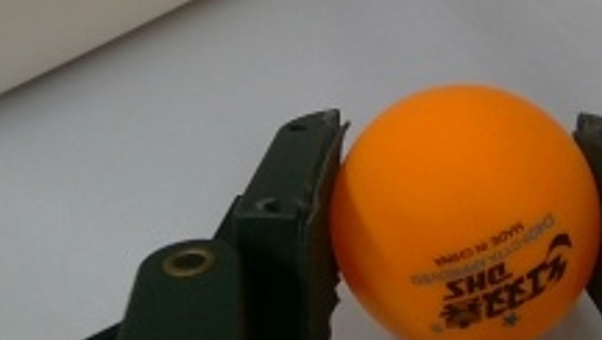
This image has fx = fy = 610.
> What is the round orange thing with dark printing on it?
A ping-pong ball
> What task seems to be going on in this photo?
Gripping a ping-pong ball
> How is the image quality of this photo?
It is a little soft and low in resolution, but the main things are still clear.
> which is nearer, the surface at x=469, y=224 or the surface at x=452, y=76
The surface at x=469, y=224.
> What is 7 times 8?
56
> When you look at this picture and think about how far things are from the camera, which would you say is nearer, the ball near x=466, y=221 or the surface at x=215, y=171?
The ball near x=466, y=221.
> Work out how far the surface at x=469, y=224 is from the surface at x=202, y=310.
1.1 inches.
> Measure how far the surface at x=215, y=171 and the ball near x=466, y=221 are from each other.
3.6 inches.
